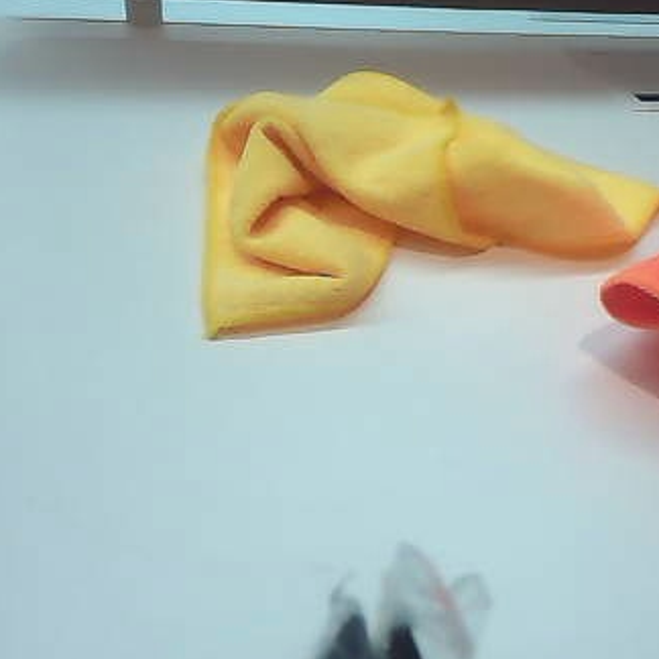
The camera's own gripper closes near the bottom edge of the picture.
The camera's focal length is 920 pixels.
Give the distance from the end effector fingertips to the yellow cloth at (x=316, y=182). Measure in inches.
Close to 14.2 inches.

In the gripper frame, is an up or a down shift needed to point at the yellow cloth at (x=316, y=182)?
Move the gripper down.

